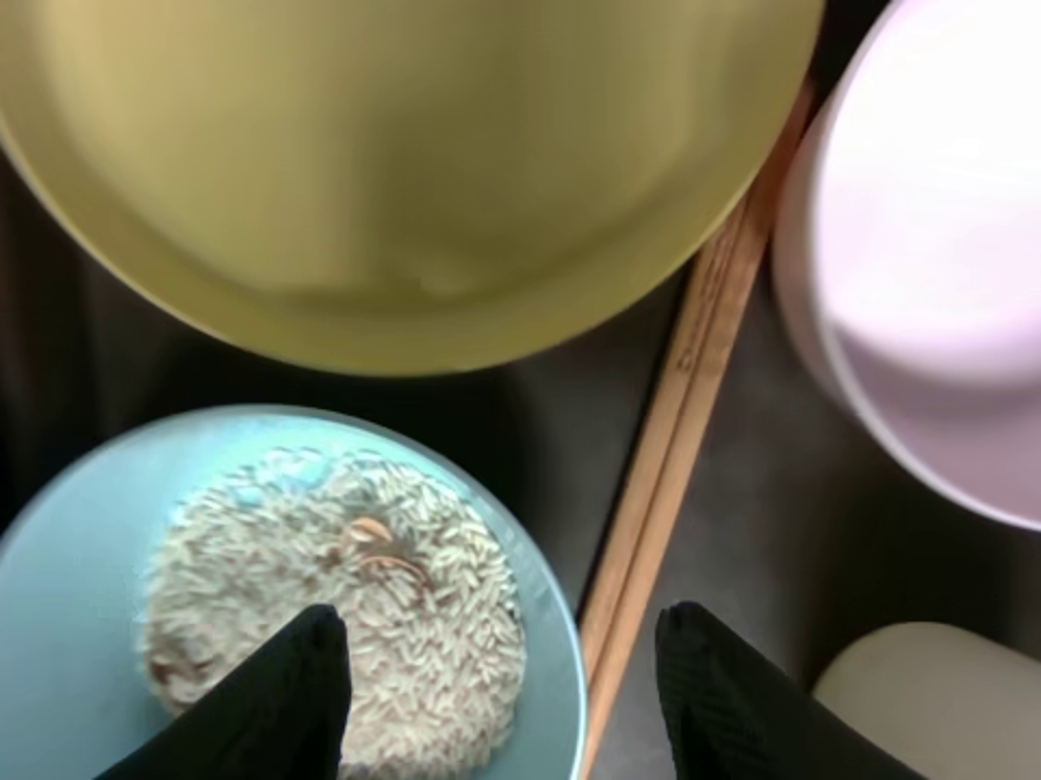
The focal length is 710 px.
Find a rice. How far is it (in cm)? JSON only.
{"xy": [265, 553], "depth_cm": 17.5}
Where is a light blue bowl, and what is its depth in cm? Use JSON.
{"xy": [59, 707], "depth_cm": 15.1}
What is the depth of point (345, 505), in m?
0.172
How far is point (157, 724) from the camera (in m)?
0.169
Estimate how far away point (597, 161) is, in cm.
17.3
